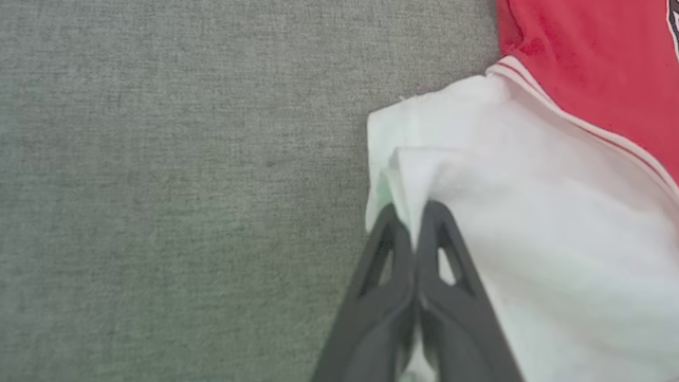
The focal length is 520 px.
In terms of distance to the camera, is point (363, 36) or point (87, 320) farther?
point (363, 36)

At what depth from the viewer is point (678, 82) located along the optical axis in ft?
0.633

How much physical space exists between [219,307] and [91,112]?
0.223ft

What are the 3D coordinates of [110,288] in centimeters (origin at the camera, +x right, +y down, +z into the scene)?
(-6.1, 2.6, 15.5)

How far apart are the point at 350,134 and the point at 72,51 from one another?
8.8 cm

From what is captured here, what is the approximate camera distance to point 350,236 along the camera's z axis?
16.7 centimetres

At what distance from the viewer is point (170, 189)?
16.1 cm

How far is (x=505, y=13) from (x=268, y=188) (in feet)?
0.368

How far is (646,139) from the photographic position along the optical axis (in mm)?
180

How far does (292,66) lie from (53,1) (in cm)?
7.6

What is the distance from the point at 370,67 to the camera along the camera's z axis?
18.1cm

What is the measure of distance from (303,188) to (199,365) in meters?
0.056

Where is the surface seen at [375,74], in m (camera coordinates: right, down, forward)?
(0.013, -0.041, 0.180)

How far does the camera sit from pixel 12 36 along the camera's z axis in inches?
6.55

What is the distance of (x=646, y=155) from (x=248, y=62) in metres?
0.137

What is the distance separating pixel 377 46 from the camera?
18.4 centimetres

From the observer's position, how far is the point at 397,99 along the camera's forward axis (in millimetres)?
178

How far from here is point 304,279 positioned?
0.534ft

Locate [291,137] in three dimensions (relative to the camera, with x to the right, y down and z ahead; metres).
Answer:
(-0.015, -0.017, 0.171)
